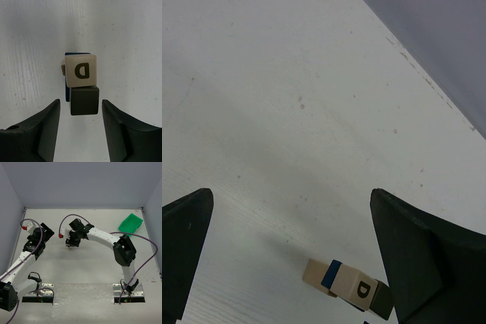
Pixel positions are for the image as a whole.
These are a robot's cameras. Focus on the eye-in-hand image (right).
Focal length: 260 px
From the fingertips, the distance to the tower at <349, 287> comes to 18 centimetres.
